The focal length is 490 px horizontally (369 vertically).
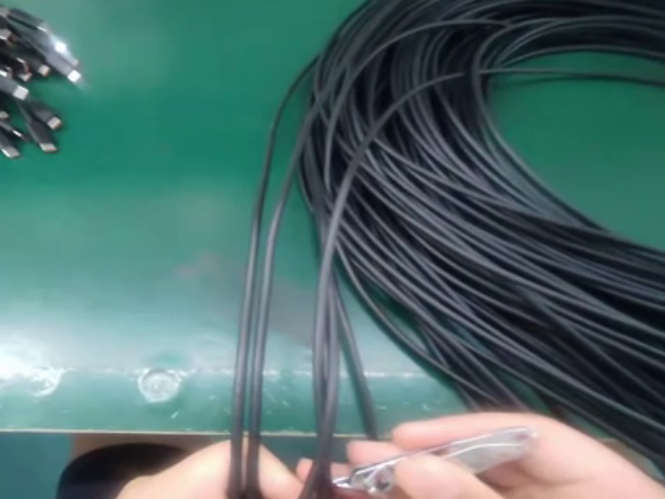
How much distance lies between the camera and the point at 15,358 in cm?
19.8

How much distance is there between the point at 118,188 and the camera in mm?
270

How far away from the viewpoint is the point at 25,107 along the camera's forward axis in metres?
0.27

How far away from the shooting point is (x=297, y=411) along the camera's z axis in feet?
0.69

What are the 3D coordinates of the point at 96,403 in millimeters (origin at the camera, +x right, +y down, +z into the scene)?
(-104, 91, 193)

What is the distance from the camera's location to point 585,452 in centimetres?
15.2

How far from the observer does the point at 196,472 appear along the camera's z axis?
0.14 meters

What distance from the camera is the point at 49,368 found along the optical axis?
0.20 metres

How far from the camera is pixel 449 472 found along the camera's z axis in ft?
0.45

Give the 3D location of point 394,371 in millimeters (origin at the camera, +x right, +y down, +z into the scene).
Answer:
(25, 72, 227)

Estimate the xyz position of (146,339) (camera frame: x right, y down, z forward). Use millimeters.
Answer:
(-87, 56, 216)

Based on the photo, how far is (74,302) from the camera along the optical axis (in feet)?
0.72
